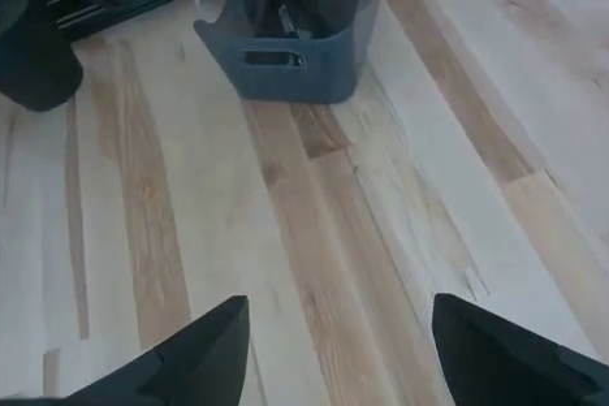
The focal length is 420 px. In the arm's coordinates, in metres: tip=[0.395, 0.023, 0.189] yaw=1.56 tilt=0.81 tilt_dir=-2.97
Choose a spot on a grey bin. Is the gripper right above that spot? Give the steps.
Grey bin: pixel (286, 44)
Going straight down, the gripper lands at: (372, 384)
Error right in the picture ≈ -0.049 m
Error up in the picture ≈ 0.254 m
Picture right, in the arm's axes = (cos(yaw), sin(yaw)) = (cos(1.56), sin(1.56)) = (0.011, 1.000)
Picture up, in the arm's axes = (-sin(yaw), cos(yaw)) = (-1.000, 0.011)
Move = error right × picture right + error up × picture up = -0.049 × (0.011, 1.000) + 0.254 × (-1.000, 0.011) = (-0.255, -0.046) m
Target = tip + move = (0.395, 0.023) + (-0.255, -0.046) = (0.140, -0.023) m
Length of the move = √((-0.255)² + (-0.046)²) = 0.259 m
Lined up (within 0.02 m)? 0.259 ≥ 0.02, so no
